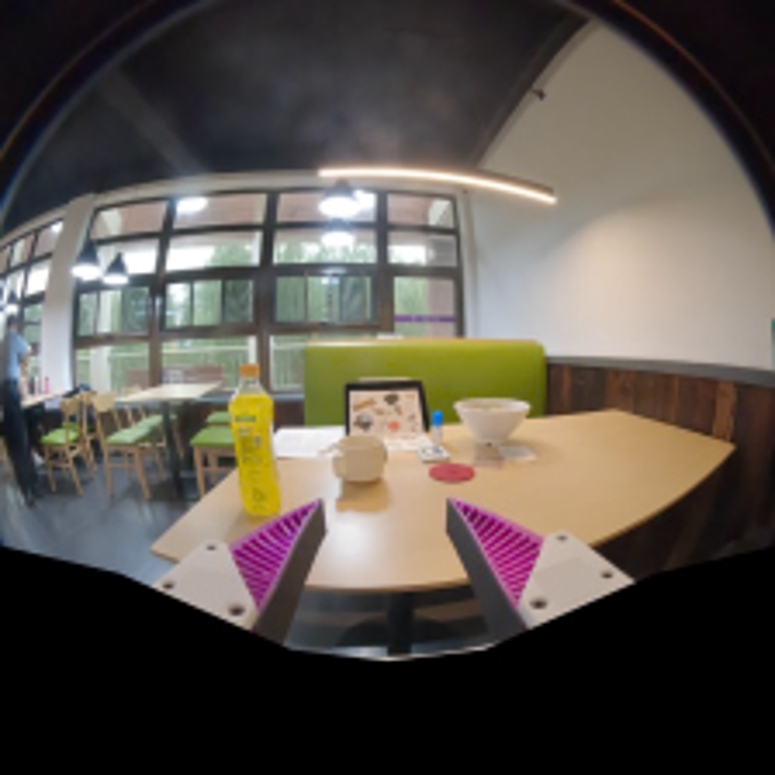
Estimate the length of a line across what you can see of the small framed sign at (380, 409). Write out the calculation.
Real size ~ 24.4 cm
Opposite edges: (347, 409), (427, 409)
Apparent size = 427 - 347 = 80 px
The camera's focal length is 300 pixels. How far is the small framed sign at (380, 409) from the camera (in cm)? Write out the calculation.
Depth = focal length * real size / apparent size = 300 * 24.4 / 80 = 91.5 cm
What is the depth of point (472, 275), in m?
3.286
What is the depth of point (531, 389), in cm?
158.1
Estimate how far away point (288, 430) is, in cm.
92.9
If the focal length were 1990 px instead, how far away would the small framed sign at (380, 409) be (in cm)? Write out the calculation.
Depth = focal length * real size / apparent size = 1990 * 24.4 / 80 = 607.0 cm
